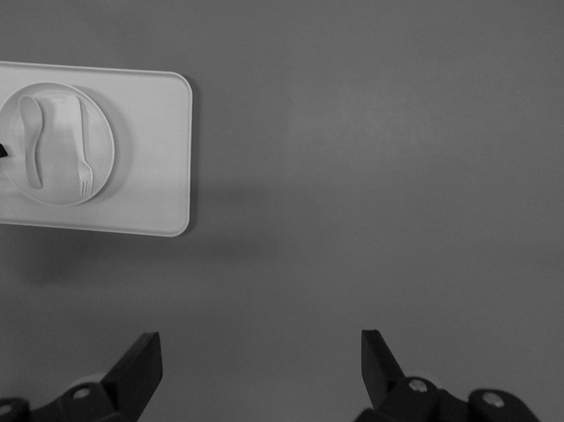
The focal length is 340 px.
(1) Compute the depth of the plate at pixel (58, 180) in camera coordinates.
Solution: Its depth is about 57.1 centimeters.
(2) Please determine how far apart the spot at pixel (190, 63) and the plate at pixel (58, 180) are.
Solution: ~30.0 centimeters
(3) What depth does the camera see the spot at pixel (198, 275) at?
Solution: Its depth is about 59.0 centimeters.
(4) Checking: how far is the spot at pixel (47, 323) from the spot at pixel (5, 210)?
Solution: 21.6 centimeters or so.
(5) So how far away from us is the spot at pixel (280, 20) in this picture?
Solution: Approximately 51.6 centimeters.
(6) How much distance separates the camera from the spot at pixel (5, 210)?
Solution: Approximately 58.8 centimeters.
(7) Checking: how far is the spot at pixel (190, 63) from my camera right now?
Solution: 53.4 centimeters or so.
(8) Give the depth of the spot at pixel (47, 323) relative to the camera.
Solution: The spot at pixel (47, 323) sits about 62.1 centimeters away.
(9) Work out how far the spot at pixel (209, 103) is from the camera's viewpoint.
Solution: I'd estimate 54.3 centimeters.
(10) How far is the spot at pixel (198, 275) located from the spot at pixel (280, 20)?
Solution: 43.3 centimeters or so.
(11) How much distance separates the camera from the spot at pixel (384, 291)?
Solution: It's 57.6 centimeters away.
